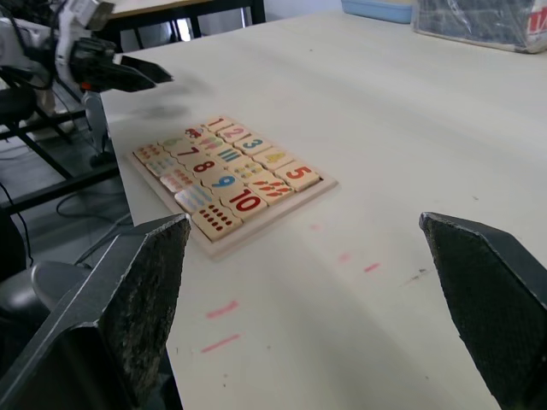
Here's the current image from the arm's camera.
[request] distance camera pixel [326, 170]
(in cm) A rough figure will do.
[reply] 30 centimeters
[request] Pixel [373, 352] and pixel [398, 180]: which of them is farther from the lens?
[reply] pixel [398, 180]
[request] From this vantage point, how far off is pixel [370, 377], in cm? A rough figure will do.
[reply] 16 centimeters
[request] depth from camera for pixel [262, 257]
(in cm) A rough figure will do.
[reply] 23 centimeters
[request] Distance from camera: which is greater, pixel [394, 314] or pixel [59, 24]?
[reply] pixel [59, 24]
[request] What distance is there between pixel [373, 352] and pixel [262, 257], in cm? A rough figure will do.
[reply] 9 centimeters
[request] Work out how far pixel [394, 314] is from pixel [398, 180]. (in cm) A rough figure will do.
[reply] 13 centimeters
